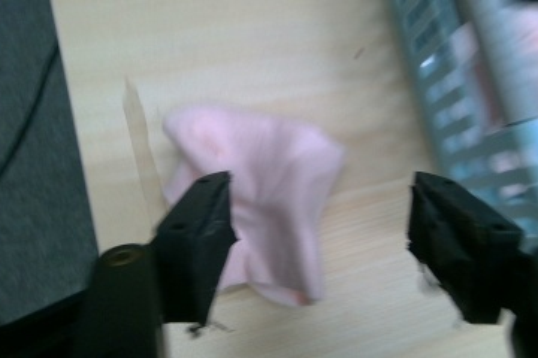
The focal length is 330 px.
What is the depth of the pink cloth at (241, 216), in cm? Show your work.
True size ≈ 9.0 cm
Opposite edges: (231, 285), (257, 113)
Size in pixels = √((257 - 231)² + (285 - 113)²) = 174 px
Depth = focal length × true size / size in pixels = 330 × 9.0 / 174 = 17.1 cm
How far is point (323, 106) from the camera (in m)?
0.193
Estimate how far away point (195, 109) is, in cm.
17.2
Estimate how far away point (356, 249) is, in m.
0.185
